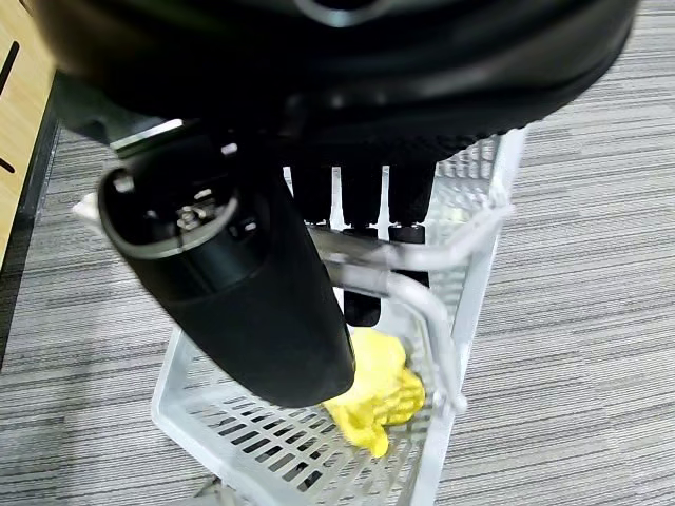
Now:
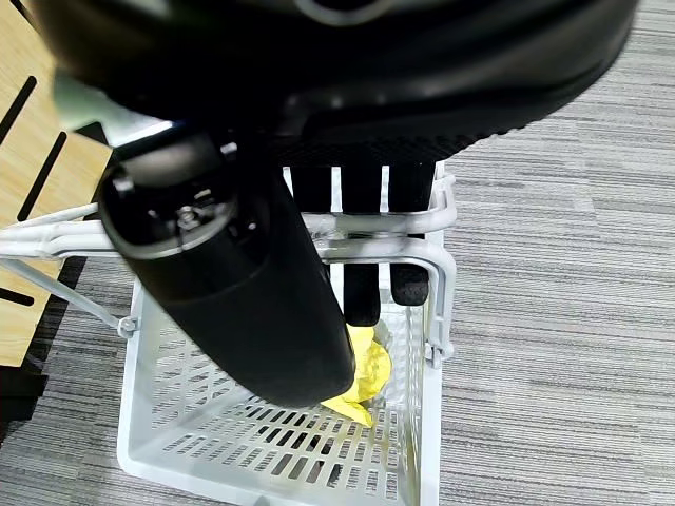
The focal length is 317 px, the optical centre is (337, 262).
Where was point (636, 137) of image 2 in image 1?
hidden
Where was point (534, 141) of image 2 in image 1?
hidden
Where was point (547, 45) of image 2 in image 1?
on the gripper
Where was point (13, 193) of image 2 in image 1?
out of view
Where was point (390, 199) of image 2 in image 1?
on the gripper
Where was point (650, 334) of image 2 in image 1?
[573, 273]
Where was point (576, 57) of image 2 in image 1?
on the gripper
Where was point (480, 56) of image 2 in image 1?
on the gripper
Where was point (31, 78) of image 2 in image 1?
out of view
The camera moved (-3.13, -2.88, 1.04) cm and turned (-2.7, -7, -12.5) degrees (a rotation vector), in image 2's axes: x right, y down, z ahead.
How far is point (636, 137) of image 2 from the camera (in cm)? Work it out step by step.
Match in image 1: hidden, so can't triangulate
Estimated depth ≈ 77.3 cm
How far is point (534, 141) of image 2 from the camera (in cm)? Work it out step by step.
Match in image 1: hidden, so can't triangulate
Estimated depth ≈ 78.9 cm
